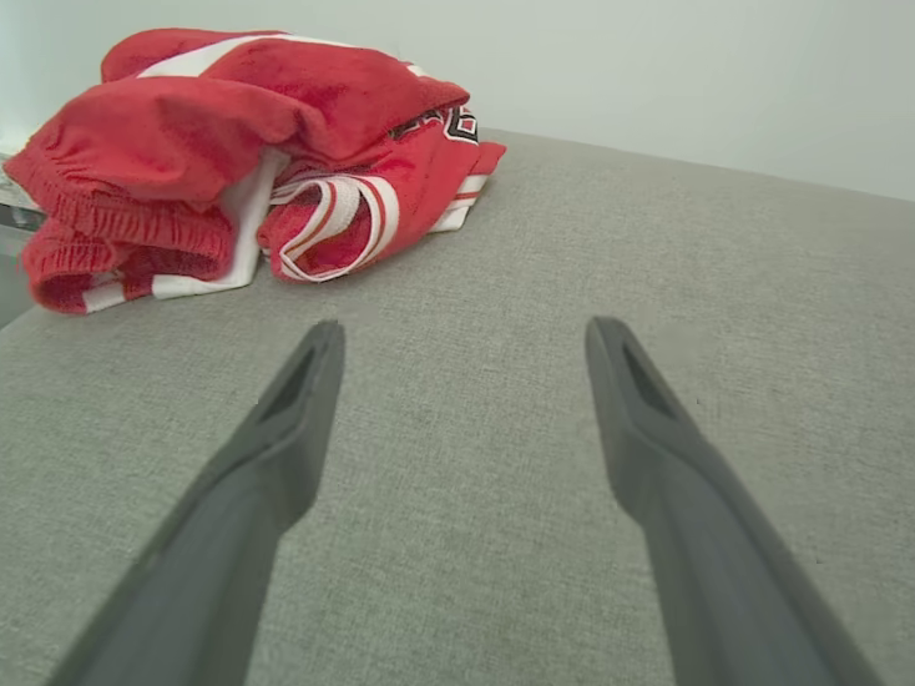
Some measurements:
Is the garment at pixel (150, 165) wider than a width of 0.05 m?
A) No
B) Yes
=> B) Yes
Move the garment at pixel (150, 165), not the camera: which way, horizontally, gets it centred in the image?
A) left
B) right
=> B) right
